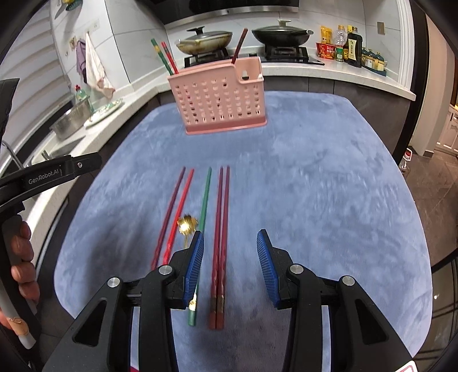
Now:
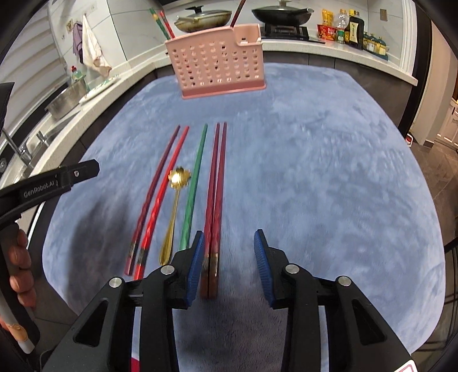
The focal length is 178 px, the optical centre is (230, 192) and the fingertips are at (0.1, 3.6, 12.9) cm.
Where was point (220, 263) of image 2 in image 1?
[226, 302]
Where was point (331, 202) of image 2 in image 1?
[323, 248]
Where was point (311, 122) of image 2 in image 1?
[309, 164]
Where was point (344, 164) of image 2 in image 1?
[338, 209]
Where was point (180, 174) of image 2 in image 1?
[188, 221]
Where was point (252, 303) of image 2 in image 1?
[251, 333]
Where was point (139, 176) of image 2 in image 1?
[149, 218]
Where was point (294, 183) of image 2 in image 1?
[290, 231]
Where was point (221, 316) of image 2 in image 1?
[226, 343]
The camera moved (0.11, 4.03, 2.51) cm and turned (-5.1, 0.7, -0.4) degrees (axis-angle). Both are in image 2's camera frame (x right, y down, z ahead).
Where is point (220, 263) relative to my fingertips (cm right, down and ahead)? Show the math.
Match in image 1: (226, 302)
Lens distortion: too large to triangulate
Depth by eye ≈ 15.2 cm
Right of the camera ≈ -0.9 cm
Down from the camera ≈ 6.4 cm
Offset = (right, down, depth) - fingertips = (-0.9, 6.4, 15.2) - (0.1, 3.6, 12.9) = (-1.0, 2.8, 2.3) cm
Is that point where the fingertips would close? no
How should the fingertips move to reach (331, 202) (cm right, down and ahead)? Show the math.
Match in image 1: (323, 248)
Lens distortion: too large to triangulate
Depth by eye ≈ 16.5 cm
Right of the camera ≈ 10.7 cm
Down from the camera ≈ 1.1 cm
Offset = (right, down, depth) - fingertips = (10.7, 1.1, 16.5) - (0.1, 3.6, 12.9) = (10.6, -2.5, 3.6) cm
Is that point where the fingertips would close? no
